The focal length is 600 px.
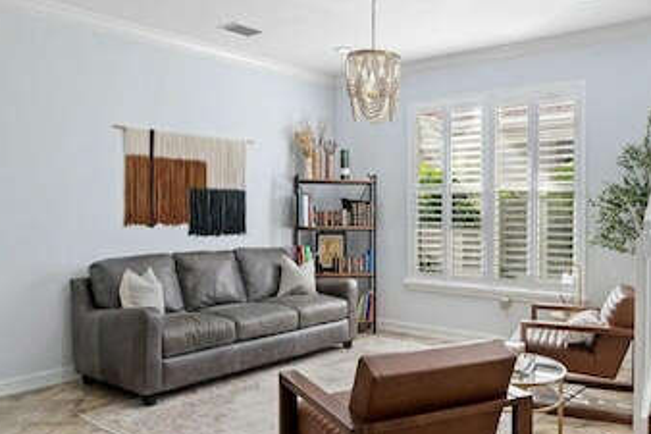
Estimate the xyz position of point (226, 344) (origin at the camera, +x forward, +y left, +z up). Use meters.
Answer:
(4.47, 0.72, -0.93)

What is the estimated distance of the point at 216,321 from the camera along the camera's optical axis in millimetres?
4430

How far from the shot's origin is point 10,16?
4.30m

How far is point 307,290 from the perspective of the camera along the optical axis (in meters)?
5.60

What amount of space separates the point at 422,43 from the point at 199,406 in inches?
139

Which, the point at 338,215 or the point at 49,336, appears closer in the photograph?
the point at 49,336

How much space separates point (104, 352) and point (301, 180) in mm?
2681

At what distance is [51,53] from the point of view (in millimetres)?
4516

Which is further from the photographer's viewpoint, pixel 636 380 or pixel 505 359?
pixel 636 380

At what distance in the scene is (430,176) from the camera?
598cm

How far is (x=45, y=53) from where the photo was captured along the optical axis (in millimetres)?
4482

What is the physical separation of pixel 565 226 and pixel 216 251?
3.09 meters

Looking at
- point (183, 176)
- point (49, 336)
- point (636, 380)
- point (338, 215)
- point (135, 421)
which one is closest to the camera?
point (636, 380)

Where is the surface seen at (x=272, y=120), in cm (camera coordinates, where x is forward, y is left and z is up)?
(617, 53, 99)

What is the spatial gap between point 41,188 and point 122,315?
1159 millimetres

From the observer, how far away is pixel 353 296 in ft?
18.5

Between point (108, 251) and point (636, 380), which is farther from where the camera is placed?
point (108, 251)

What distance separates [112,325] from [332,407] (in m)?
2.47

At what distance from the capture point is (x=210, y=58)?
5599mm

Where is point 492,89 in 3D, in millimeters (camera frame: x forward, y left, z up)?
(5554, -1572, 1196)

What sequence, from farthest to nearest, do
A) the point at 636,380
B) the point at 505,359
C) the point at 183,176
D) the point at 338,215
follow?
the point at 338,215 → the point at 183,176 → the point at 636,380 → the point at 505,359

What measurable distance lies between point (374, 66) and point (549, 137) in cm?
222

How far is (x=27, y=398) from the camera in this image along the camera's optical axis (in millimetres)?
4252
